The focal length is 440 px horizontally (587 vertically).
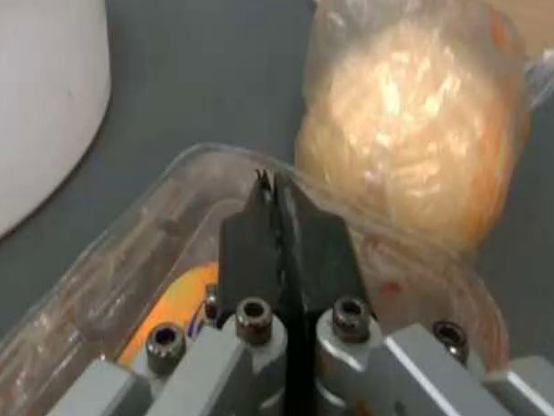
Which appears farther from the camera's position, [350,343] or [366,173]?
[366,173]

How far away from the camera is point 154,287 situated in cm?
15.9

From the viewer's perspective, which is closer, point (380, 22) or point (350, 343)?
point (350, 343)

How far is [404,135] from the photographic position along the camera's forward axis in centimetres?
14.5

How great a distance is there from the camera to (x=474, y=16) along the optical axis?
15.3cm

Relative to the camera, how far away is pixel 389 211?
15.0 cm

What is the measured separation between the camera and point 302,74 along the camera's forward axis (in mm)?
248

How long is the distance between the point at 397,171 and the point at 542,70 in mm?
139

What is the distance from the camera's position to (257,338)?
0.092 metres

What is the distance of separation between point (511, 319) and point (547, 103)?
0.111 metres

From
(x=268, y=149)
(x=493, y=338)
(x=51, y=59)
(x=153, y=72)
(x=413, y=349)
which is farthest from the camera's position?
(x=153, y=72)

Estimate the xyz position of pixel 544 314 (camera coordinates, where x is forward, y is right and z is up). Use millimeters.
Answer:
(153, 88, -26)

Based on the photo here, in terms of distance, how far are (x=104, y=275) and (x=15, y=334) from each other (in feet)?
0.111

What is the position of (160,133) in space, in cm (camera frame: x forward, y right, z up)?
(22.0, -6.0, 2.9)

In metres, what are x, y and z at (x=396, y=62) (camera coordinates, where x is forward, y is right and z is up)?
(0.148, 0.039, 0.036)

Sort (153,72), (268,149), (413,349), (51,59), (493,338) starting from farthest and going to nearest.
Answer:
(153,72) → (268,149) → (51,59) → (493,338) → (413,349)

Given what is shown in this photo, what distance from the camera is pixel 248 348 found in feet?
0.280

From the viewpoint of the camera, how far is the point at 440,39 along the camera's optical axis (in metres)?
0.145

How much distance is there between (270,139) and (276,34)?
8.7cm

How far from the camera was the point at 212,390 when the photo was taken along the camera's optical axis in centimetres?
7.3

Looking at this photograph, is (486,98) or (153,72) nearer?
(486,98)

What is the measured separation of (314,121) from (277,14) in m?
0.150

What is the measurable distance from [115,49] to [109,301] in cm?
16.5
